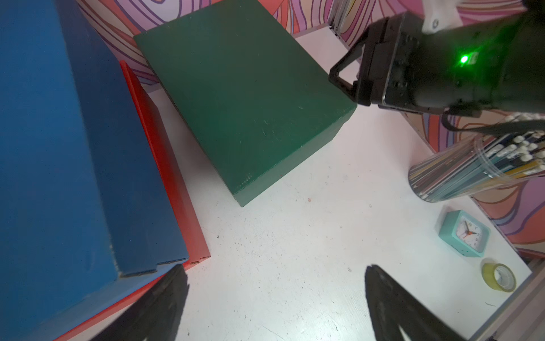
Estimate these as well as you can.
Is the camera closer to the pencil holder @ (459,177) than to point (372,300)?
no

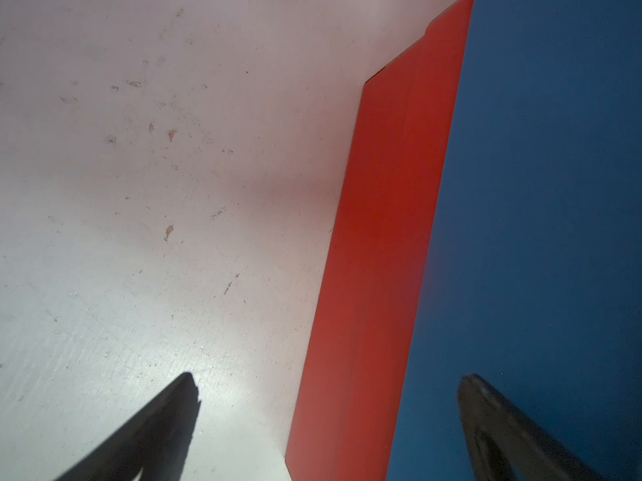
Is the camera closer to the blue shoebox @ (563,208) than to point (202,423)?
yes

